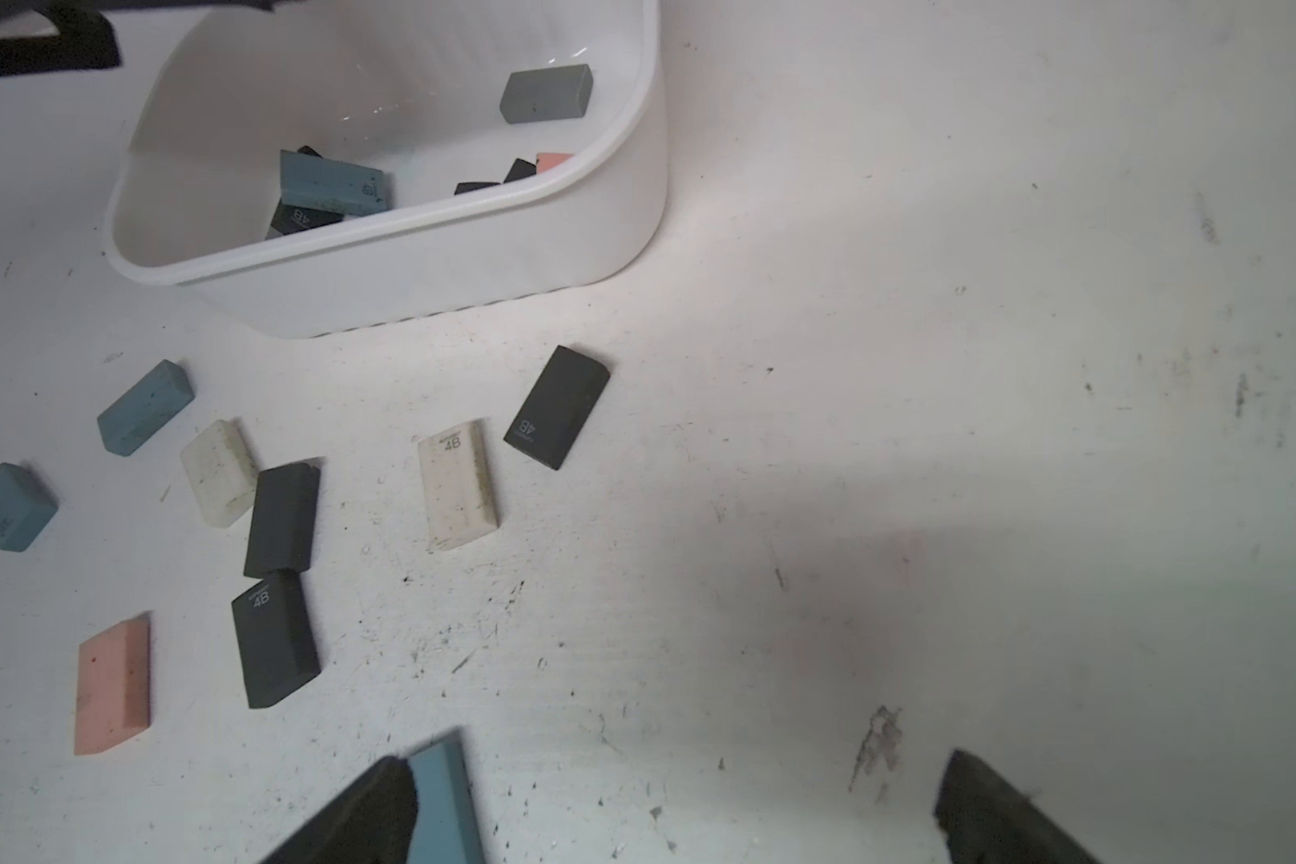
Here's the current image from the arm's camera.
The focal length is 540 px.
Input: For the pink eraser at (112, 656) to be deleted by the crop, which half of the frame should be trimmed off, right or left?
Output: left
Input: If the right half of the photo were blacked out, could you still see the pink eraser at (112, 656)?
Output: yes
